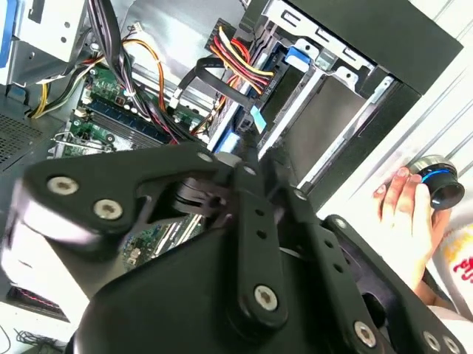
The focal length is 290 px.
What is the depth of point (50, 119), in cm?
36.9
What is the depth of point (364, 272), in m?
0.104
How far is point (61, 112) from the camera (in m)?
0.372
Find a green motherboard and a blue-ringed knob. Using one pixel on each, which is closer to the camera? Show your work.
Green motherboard: at (110, 122), depth: about 34.0 cm
Blue-ringed knob: at (440, 181), depth: about 38.7 cm
Compare the depths: 34.0 < 38.7
Answer: green motherboard
